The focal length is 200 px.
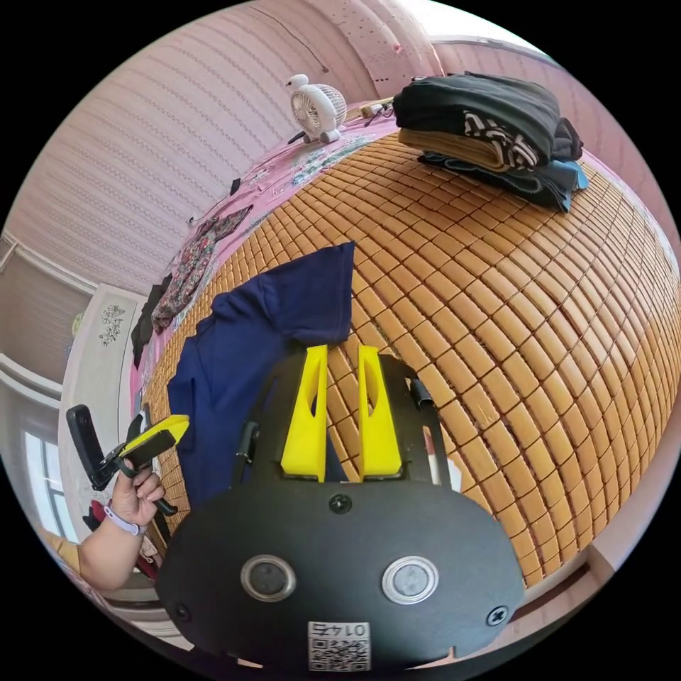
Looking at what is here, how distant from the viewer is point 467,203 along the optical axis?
18.1 centimetres

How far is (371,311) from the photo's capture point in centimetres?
20.3

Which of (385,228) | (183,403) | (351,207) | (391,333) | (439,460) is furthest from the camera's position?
(183,403)

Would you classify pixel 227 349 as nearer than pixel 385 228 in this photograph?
No

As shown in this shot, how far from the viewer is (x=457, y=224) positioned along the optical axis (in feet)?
0.59

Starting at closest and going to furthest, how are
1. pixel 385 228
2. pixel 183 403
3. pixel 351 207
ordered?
pixel 385 228 < pixel 351 207 < pixel 183 403

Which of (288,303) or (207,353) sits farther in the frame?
(207,353)

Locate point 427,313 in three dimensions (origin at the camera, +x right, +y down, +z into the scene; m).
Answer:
(0.079, -0.032, 0.174)

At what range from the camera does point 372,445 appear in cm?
6.4

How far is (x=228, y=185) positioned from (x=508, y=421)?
1.60 meters

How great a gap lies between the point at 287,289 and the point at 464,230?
0.24m

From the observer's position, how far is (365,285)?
21.5 cm

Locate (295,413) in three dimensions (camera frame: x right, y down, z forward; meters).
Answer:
(-0.018, 0.026, 0.075)

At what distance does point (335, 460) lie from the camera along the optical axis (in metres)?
0.17

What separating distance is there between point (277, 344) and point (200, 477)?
0.988 feet

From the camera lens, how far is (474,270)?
161mm

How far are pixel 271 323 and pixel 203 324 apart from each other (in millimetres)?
214

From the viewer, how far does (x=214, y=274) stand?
457 millimetres

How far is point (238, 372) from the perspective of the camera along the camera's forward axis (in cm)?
27.8

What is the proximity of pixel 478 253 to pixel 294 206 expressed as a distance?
372 millimetres

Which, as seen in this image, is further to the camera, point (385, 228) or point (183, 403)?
point (183, 403)

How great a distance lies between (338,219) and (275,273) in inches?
5.10

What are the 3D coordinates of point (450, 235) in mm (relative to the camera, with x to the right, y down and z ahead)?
(121, -126, 182)
